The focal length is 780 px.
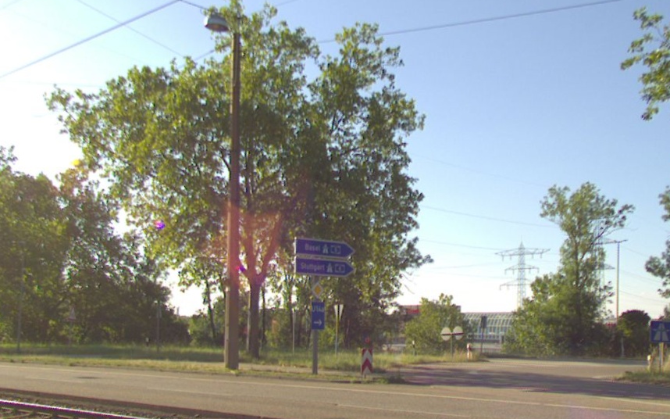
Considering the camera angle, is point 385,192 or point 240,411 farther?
point 385,192

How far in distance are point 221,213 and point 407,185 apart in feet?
24.7

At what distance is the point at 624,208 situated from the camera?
230ft

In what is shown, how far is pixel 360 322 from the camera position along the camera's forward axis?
62102 millimetres

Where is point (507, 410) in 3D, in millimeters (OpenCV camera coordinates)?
(3370, 3800, 14907)

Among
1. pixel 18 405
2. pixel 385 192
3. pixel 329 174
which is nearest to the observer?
pixel 18 405

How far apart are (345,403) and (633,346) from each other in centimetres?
5209

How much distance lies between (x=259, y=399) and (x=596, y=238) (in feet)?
190

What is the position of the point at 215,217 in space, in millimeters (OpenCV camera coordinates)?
(-4628, 329, 30319)

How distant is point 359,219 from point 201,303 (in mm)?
41870

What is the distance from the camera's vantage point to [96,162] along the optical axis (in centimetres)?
3467

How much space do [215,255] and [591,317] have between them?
48.2m

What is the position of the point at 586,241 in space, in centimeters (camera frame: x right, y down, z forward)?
(2214, 278, 6934)

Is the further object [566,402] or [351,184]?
[351,184]

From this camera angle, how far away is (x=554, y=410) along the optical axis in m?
14.9

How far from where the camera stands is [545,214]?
2865 inches

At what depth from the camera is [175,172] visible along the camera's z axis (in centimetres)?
2916

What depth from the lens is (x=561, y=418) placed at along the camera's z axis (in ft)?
43.4

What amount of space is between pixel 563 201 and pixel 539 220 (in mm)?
6867

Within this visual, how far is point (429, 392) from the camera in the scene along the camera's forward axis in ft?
64.8

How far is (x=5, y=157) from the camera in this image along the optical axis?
53894 millimetres

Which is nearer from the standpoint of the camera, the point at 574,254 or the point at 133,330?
the point at 574,254

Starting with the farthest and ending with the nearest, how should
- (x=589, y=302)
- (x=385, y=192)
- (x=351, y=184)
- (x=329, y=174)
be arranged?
1. (x=589, y=302)
2. (x=385, y=192)
3. (x=351, y=184)
4. (x=329, y=174)
